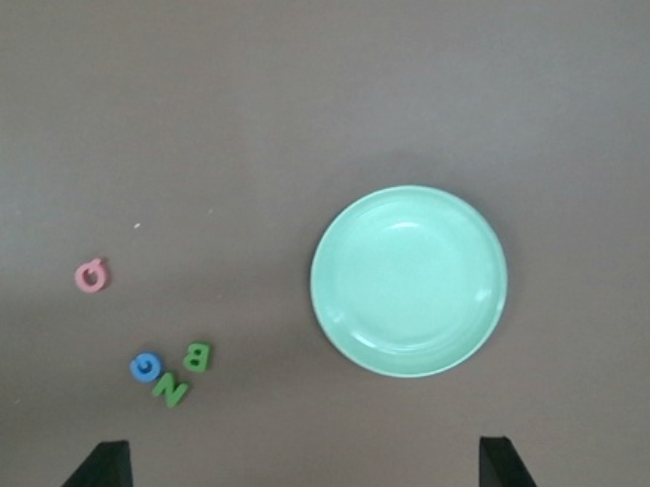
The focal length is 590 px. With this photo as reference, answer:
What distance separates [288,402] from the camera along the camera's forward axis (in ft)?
2.125

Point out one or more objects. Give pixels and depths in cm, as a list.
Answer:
- green plate (410, 279): 61.9 cm

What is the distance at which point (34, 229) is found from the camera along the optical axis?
65.1 cm

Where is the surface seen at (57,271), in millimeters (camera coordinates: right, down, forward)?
(-293, 31, 654)

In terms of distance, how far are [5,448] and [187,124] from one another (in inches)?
16.71

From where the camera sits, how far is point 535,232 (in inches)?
23.86

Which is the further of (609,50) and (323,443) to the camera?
(323,443)

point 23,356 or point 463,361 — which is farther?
point 23,356

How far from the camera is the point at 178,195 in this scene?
63.3cm

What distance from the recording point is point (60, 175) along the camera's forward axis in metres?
0.642

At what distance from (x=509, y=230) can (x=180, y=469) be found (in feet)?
1.466

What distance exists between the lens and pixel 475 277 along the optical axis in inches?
24.03

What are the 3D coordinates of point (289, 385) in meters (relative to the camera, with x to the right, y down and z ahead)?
(-0.038, 0.155, 0.646)

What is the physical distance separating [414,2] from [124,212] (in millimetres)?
377

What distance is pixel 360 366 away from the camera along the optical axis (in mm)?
637

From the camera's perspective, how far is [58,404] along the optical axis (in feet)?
2.198

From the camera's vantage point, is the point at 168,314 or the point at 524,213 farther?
the point at 168,314

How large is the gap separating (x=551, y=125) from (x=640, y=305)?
8.27 inches
